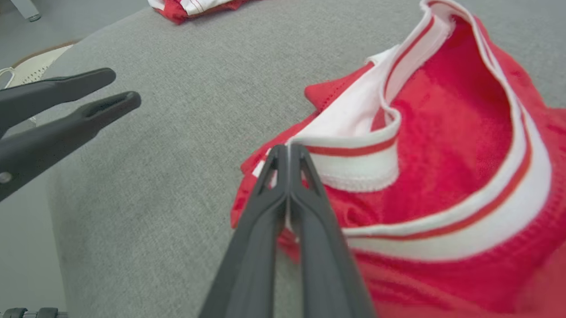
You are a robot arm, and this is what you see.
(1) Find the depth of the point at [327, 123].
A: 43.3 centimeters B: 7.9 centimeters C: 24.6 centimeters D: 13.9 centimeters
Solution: D
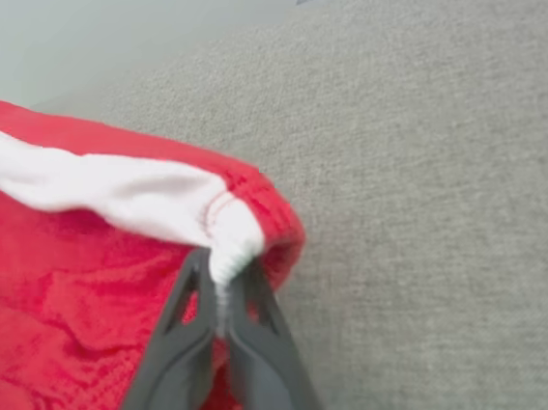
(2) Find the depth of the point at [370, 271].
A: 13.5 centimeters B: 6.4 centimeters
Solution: A
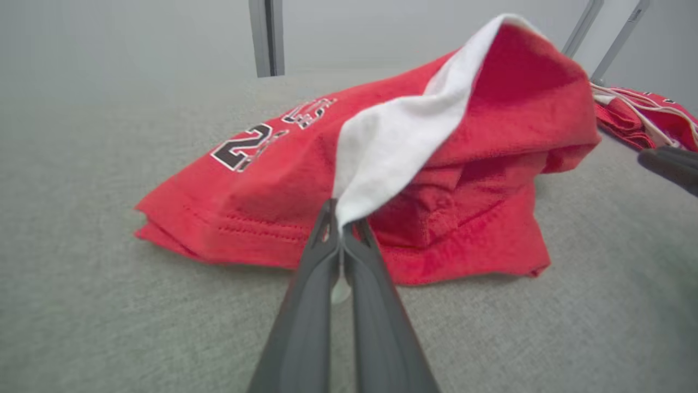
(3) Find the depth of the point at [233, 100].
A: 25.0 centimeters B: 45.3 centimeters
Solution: A
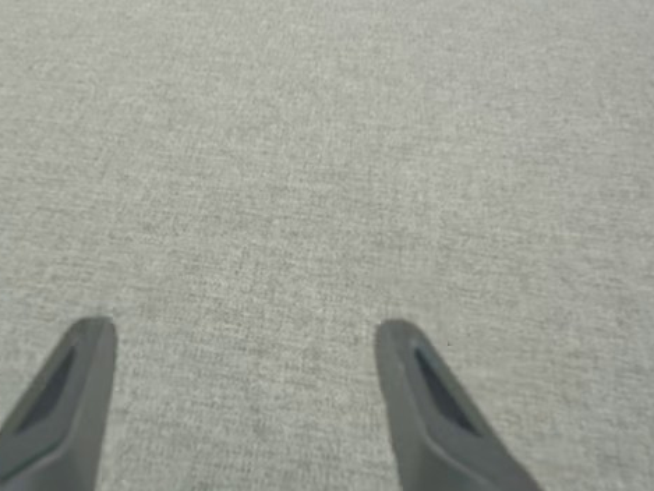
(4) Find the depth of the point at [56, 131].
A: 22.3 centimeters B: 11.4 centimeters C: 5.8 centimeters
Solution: A
